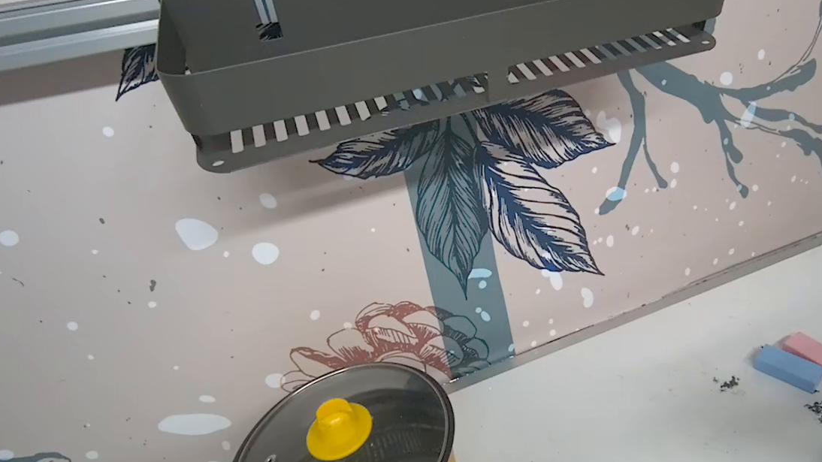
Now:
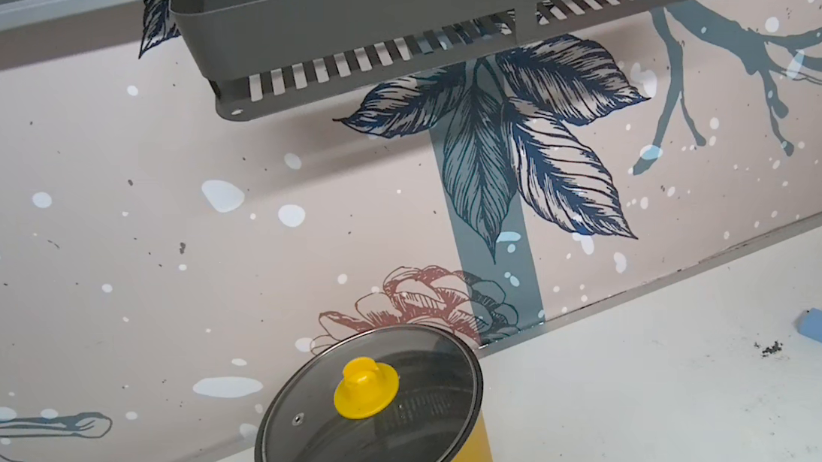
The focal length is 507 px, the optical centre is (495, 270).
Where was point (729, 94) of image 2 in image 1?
[688, 140]
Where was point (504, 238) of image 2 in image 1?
[475, 274]
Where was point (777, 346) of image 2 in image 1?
[734, 381]
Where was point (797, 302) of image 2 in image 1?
[752, 338]
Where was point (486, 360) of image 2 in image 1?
[457, 394]
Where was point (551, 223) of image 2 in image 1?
[521, 260]
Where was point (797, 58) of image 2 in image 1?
[750, 109]
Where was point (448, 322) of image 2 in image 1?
[419, 357]
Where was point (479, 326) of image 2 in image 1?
[450, 360]
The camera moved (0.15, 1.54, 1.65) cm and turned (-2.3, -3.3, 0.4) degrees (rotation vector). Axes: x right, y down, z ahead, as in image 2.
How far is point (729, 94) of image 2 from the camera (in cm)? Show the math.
Match in image 1: (688, 140)
Lens distortion: small, but non-square pixels can throw off triangulation
Depth by eye ~ 59.9 cm
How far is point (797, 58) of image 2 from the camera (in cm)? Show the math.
Match in image 1: (750, 109)
Lens distortion: small, but non-square pixels can throw off triangulation
Depth by eye ~ 60.5 cm
